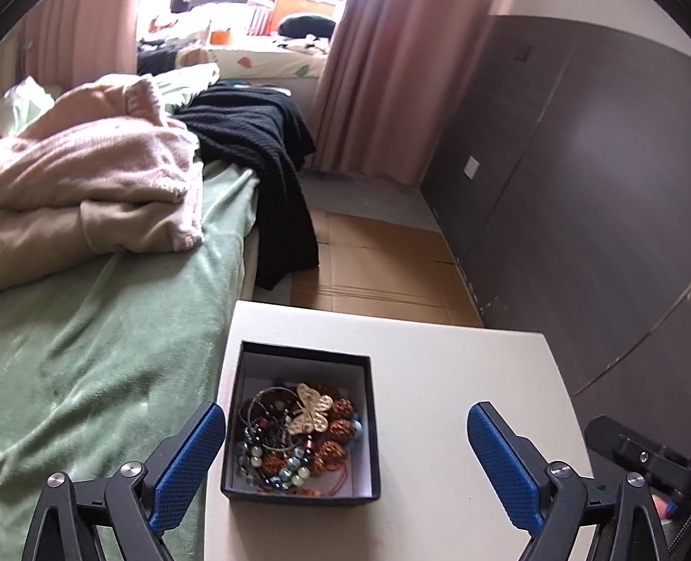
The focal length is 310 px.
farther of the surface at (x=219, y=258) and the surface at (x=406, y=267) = The surface at (x=406, y=267).
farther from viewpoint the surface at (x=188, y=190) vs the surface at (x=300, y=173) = The surface at (x=300, y=173).
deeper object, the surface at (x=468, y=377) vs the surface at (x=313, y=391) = The surface at (x=468, y=377).
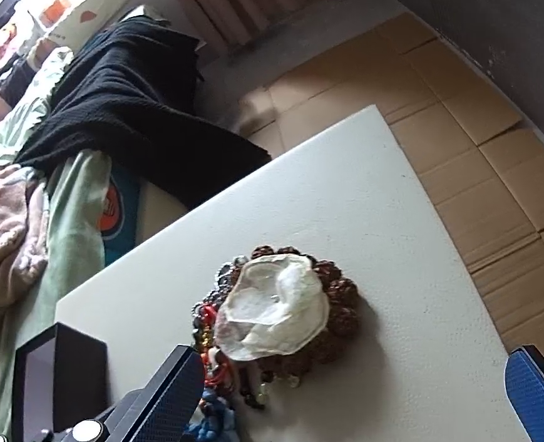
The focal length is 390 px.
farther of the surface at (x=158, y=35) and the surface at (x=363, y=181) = The surface at (x=158, y=35).
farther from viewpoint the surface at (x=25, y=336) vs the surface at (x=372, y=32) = The surface at (x=372, y=32).
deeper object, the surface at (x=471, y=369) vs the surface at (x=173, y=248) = The surface at (x=173, y=248).
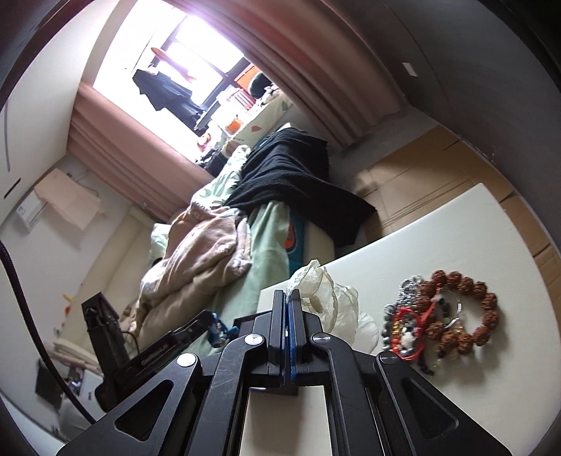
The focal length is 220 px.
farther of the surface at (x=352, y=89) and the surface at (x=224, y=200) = The surface at (x=352, y=89).
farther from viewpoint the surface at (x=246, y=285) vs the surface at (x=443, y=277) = The surface at (x=246, y=285).
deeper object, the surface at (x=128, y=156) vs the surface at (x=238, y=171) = The surface at (x=128, y=156).
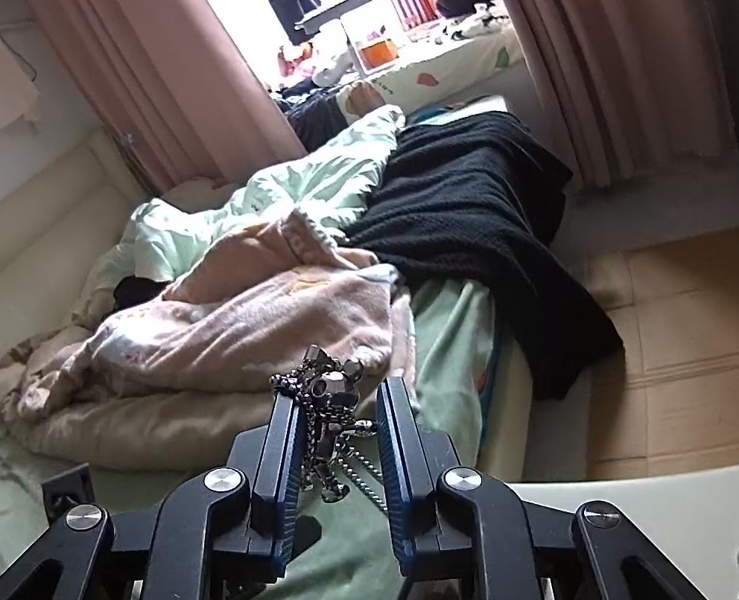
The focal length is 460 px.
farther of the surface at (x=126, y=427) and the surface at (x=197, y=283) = The surface at (x=197, y=283).
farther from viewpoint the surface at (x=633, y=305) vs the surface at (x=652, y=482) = The surface at (x=633, y=305).
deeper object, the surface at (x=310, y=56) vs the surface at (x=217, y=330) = The surface at (x=310, y=56).
